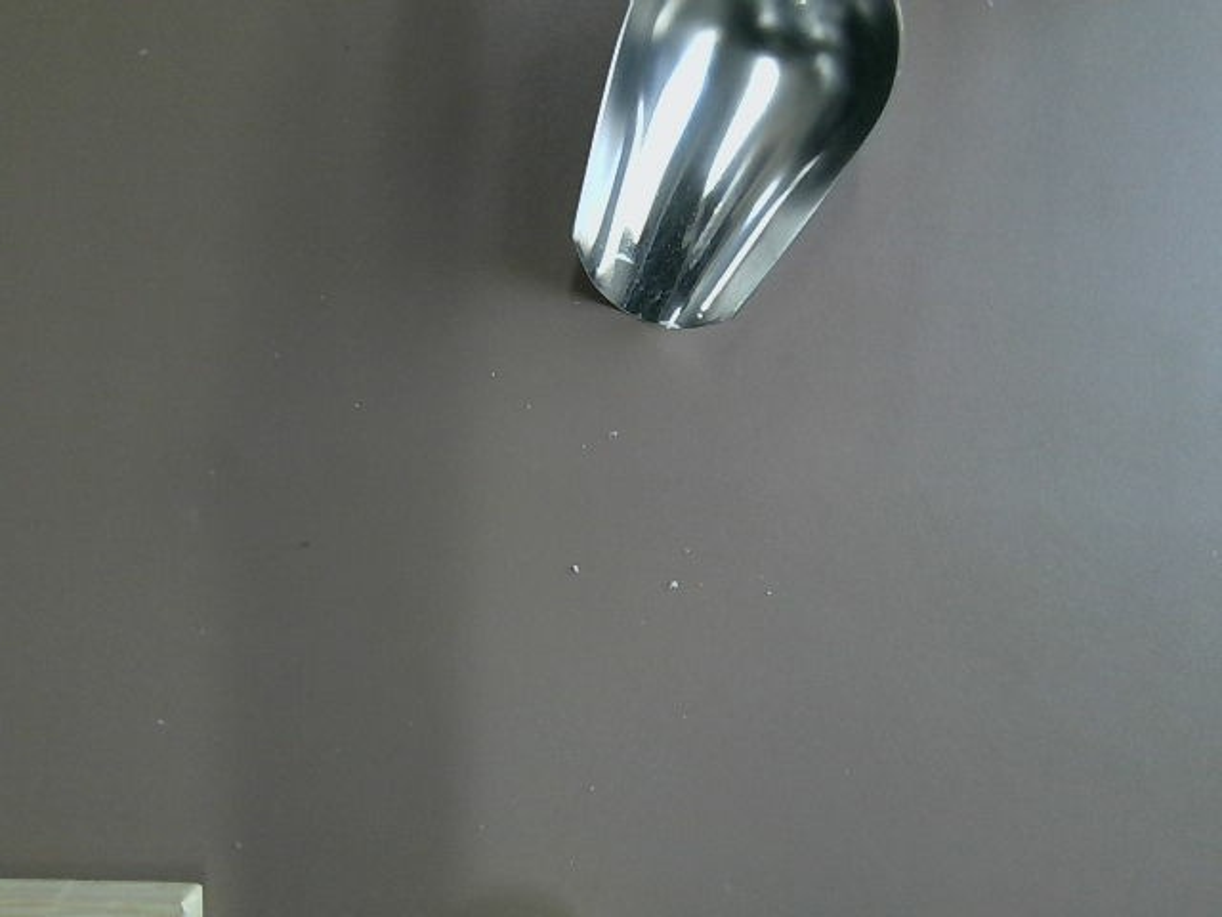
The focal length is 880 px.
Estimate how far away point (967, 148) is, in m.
0.351
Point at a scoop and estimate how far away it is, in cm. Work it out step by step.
Position in the image: (739, 104)
Edge pixels: (599, 121), (835, 177)
Size in pixels = √((835 - 599)² + (177 - 121)²) = 243 px
True size ≈ 8.8 cm
Depth = focal length × true size / size in pixels = 880 × 8.8 / 243 = 31.9 cm
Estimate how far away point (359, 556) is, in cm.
34.7
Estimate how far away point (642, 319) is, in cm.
34.6
